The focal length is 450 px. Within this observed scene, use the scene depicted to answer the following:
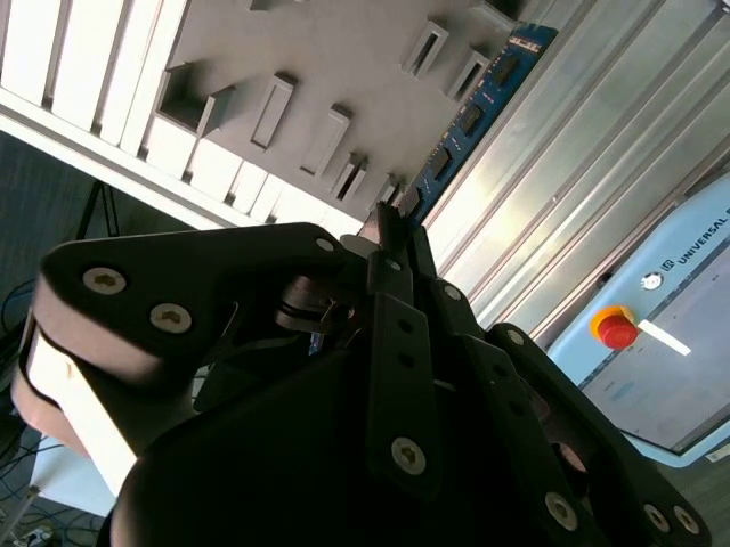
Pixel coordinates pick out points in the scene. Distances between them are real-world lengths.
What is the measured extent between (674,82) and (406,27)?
0.657 feet

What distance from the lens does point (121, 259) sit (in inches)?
3.17

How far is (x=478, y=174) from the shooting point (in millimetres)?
369

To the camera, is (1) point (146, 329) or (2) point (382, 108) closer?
(1) point (146, 329)

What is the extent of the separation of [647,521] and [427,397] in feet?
0.155

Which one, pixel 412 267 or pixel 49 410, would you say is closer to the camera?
pixel 49 410

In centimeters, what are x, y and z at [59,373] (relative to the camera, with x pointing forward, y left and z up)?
(7.5, 5.1, -1.7)

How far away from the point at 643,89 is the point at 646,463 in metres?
0.324

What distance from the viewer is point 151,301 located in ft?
0.248

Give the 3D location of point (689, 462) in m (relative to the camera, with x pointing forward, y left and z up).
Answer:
(0.486, -0.354, -0.209)

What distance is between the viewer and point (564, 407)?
4.26 inches

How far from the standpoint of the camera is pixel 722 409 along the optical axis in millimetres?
466

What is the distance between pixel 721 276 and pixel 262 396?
43.8cm

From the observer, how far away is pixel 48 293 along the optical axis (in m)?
0.070

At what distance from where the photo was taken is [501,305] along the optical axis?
1.425ft

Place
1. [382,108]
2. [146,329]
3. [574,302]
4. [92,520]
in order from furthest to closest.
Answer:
[92,520]
[574,302]
[382,108]
[146,329]

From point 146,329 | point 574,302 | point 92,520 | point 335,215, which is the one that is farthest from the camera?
point 92,520

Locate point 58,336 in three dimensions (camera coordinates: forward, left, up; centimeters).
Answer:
(7.2, 4.9, -1.1)

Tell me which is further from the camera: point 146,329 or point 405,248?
point 405,248

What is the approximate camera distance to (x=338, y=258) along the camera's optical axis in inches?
4.55

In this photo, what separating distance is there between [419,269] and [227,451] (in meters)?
0.089

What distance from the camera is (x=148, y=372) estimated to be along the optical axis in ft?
0.227

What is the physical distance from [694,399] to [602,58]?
1.152ft
